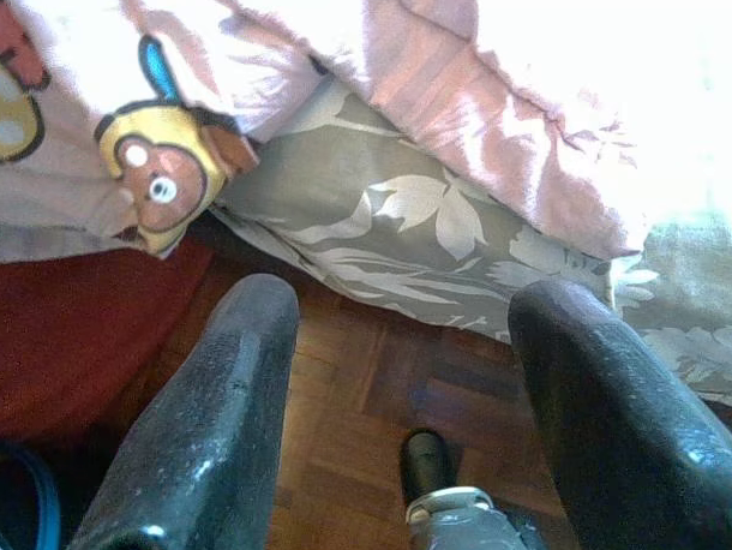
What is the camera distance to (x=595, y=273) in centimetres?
30.0

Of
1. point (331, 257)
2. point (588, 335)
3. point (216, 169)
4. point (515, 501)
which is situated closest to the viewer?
point (588, 335)

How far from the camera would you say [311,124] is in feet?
0.954

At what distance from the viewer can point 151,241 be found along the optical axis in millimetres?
286

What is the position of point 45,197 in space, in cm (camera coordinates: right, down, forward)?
(-20.4, -4.9, 30.6)

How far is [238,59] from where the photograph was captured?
0.249 m

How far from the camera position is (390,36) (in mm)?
258

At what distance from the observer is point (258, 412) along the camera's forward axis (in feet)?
0.222

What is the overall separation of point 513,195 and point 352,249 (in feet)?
0.443

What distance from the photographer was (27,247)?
34.8cm

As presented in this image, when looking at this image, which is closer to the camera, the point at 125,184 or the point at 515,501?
the point at 125,184

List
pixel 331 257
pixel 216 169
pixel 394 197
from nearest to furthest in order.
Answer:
pixel 216 169, pixel 394 197, pixel 331 257

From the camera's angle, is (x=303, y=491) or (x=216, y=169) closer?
(x=216, y=169)

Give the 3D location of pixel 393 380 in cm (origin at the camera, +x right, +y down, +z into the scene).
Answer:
(3.6, 14.7, 67.8)

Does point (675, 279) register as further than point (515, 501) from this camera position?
No

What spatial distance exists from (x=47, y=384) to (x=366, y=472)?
39.9 cm

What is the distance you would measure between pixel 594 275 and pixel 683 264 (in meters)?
0.051

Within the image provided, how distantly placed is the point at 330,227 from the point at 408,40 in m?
0.136

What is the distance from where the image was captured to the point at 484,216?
0.298 meters

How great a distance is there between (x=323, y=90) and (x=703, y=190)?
0.752 ft

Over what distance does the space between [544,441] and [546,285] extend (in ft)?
0.097

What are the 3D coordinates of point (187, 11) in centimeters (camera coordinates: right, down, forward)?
(-8.9, -13.2, 24.1)

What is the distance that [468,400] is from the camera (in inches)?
26.35
